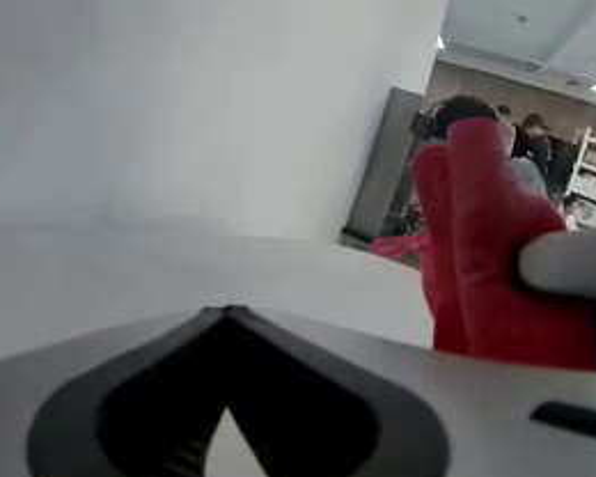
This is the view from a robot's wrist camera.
- What distance separates point (202, 95) from the camera? Reply in plain English.
- The camera's distance to point (202, 95) comes out to 40.7 cm.
- Let me know the depth of point (333, 274). Reply in plain English.
- Point (333, 274) lies at roughly 43.4 cm from the camera.
- The red cloth near (493, 260) and point (480, 26): distance? Reply in plain English.
- Going straight from the red cloth near (493, 260) to point (480, 26) covers 514.5 cm.
- Point (202, 95) from point (496, 173), distance? Reply in plain English.
- Point (496, 173) lies at a distance from point (202, 95) of about 37.1 cm.
- What depth would a depth sensor at the camera report for the red cloth near (493, 260)? Reply in plain English.
- Seen from the camera, the red cloth near (493, 260) lies at a depth of 14.6 cm.
- Could you figure out which of point (480, 26) and point (340, 264) is farther away? Reply in plain English.
- Comparing point (480, 26) with point (340, 264), the object at greater depth is point (480, 26).
- Give me the depth of point (496, 173). Reply in plain English.
- Along the camera's viewing axis, point (496, 173) is 14.4 cm out.
